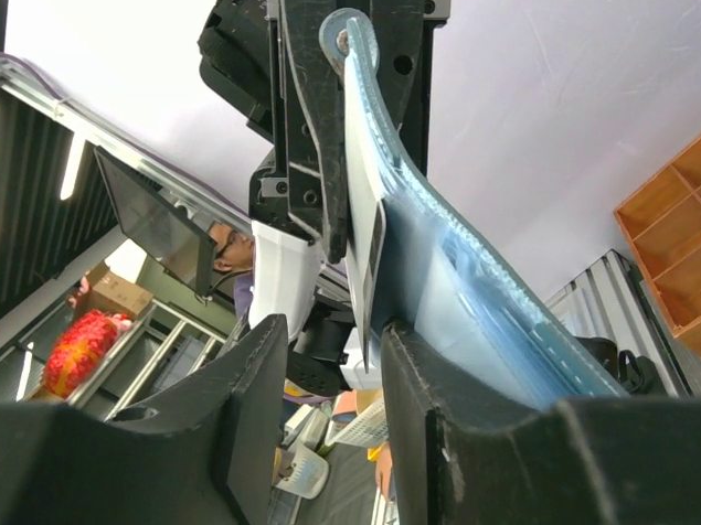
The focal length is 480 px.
(1) Give me the depth of the point at <65, 292>. (in meters) Just the number.
Solution: 4.12
(2) Is the point at <224, 505> further away from the camera than the point at <152, 306>? Answer yes or no.
Solution: no
(3) camera distance: the point at <252, 77> less than the point at <138, 345>? Answer yes or no.
Solution: yes
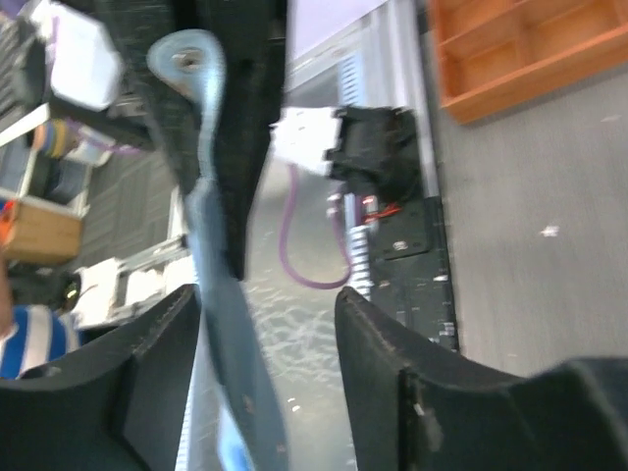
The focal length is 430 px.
(4) Give me the depth of the point at <279, 254>. (in meters) Just the number.
Solution: 0.67
(5) Is the point at <323, 187> further away from the camera than the point at <464, 102>? Answer yes or no.
Solution: yes
(6) camera distance: the point at <137, 83> less than the point at <74, 30>? Answer yes or no.
Solution: yes
